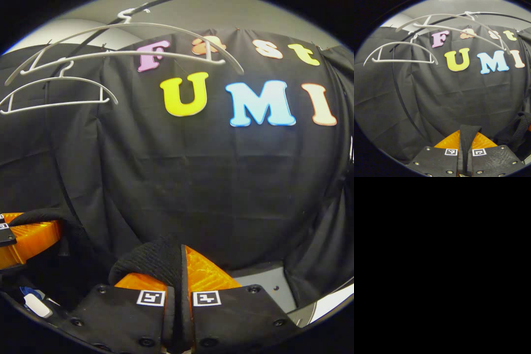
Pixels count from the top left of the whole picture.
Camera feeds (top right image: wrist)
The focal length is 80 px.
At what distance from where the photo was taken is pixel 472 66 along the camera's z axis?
777 millimetres

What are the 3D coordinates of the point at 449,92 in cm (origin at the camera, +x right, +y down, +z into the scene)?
(8.3, 5.5, 87.6)

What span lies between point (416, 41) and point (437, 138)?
73.90 inches

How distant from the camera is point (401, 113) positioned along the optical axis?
0.811 m

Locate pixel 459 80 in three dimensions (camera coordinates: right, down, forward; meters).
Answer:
(0.183, -0.096, 0.835)

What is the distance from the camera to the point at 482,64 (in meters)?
0.738

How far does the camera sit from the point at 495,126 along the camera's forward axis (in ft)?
2.165

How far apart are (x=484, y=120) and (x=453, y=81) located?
0.611 m

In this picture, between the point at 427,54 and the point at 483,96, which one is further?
the point at 427,54

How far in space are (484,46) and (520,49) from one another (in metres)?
0.504

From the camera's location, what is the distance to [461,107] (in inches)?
32.53

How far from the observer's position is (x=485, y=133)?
716mm

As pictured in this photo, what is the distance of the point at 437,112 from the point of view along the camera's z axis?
94.5cm

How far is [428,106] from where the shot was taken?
993 mm

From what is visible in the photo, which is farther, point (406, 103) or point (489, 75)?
point (406, 103)

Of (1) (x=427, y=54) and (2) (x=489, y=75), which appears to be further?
(1) (x=427, y=54)

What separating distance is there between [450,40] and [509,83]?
0.978 m

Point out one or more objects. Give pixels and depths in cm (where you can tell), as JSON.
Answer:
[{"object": "black knitted garment", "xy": [517, 132]}, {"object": "black rail", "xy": [504, 15]}, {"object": "black cloth wall", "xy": [465, 93], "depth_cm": 80.8}]
